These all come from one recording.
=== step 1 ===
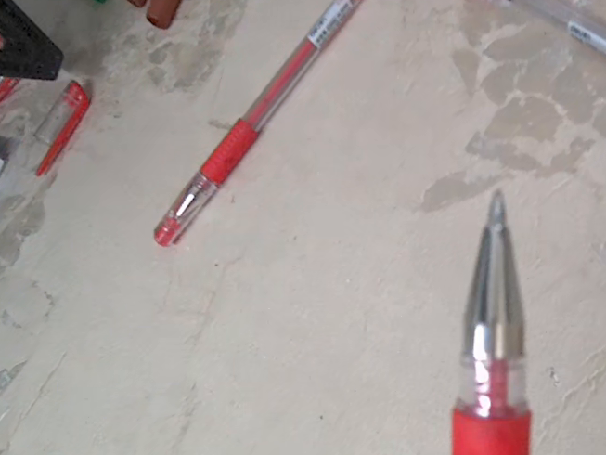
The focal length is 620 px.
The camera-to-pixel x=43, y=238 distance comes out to 0.387 m.
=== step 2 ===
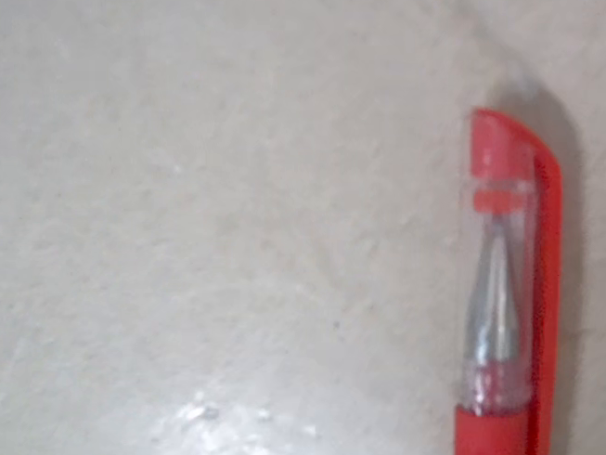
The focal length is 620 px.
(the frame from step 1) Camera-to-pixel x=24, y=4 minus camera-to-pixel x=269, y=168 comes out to 0.173 m.
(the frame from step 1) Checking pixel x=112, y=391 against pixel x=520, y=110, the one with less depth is pixel x=520, y=110.
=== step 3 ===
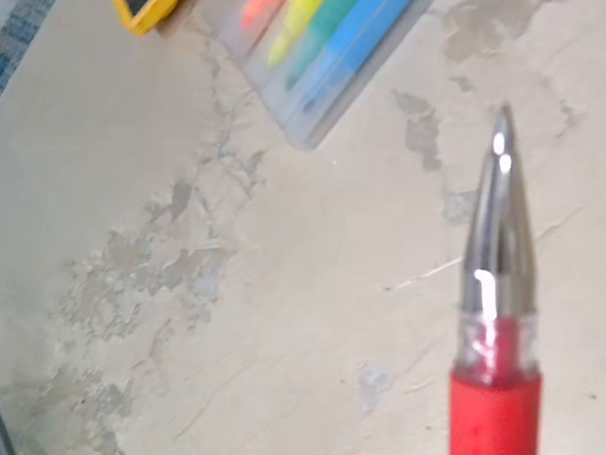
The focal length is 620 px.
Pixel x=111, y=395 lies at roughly 0.335 m from the camera.
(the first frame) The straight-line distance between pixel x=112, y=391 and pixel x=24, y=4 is 0.275 m.
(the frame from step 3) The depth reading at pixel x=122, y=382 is 0.332 m.
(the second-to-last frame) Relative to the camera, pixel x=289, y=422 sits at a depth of 0.102 m.
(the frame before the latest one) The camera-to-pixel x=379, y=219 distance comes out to 0.096 m.
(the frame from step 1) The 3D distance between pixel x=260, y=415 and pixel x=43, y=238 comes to 0.178 m.
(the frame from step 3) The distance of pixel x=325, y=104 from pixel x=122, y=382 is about 0.159 m.
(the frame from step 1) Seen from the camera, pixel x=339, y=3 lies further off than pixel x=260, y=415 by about 0.057 m.
